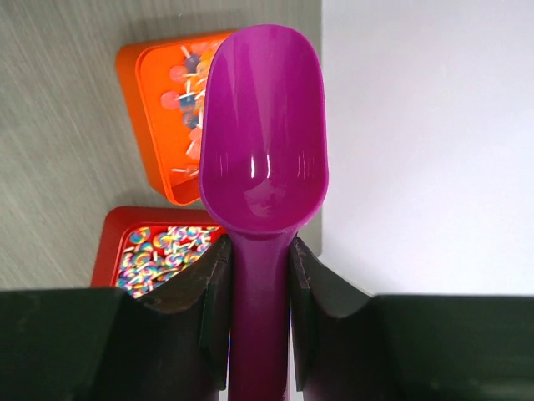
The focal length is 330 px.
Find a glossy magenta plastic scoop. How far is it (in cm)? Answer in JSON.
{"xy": [264, 167], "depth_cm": 14.7}
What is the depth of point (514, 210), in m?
0.46
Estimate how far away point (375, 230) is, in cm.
67.5
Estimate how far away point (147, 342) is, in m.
0.04
